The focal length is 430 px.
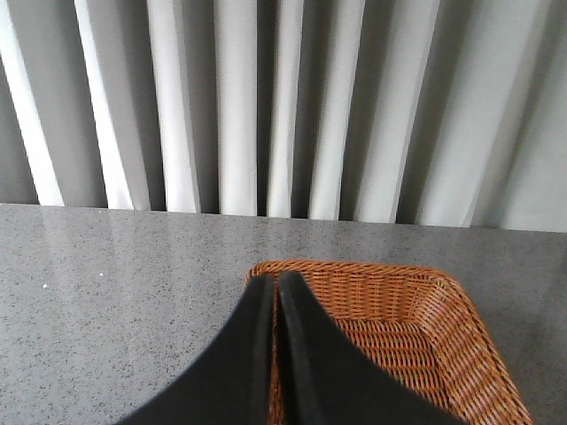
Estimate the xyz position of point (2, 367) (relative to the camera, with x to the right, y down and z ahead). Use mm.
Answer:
(-288, 179, 446)

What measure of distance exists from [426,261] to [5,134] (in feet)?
2.209

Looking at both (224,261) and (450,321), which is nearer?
(450,321)

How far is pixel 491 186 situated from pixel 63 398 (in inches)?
25.85

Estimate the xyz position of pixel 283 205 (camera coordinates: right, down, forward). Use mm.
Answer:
(-1, 21, 717)

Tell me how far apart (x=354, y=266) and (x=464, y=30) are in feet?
1.133

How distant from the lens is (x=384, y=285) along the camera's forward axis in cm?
51.0

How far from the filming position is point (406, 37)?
56.9 centimetres

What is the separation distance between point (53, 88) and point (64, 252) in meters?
0.233

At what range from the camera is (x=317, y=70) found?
62.0 centimetres

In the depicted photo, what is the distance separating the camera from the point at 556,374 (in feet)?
1.573

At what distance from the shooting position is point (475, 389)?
405mm

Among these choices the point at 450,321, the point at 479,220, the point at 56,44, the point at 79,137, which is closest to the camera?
the point at 450,321

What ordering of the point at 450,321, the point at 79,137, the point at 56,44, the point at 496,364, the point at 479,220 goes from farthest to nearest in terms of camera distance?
the point at 479,220 → the point at 79,137 → the point at 56,44 → the point at 450,321 → the point at 496,364

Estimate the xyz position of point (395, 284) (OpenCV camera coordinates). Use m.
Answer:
(0.131, 0.107, 0.510)

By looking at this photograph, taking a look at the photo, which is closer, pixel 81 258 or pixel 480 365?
pixel 480 365

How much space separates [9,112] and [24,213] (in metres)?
0.158

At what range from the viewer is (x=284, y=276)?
4.26 inches

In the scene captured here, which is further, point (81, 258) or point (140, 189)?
point (140, 189)

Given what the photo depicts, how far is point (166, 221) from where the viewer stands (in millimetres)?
692

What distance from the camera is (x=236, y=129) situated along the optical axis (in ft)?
2.142

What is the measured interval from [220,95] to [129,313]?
323mm

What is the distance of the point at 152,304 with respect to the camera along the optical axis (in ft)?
1.752
